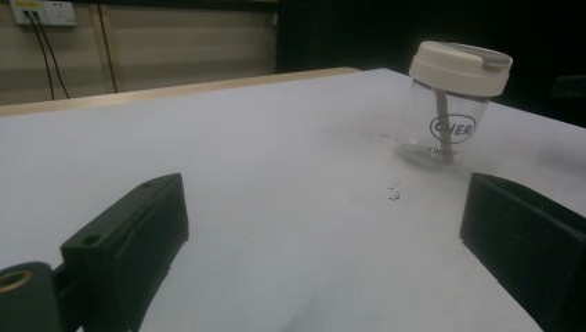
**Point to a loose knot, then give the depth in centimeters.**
No loose knot in view, so I can't say.

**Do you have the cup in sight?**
Yes

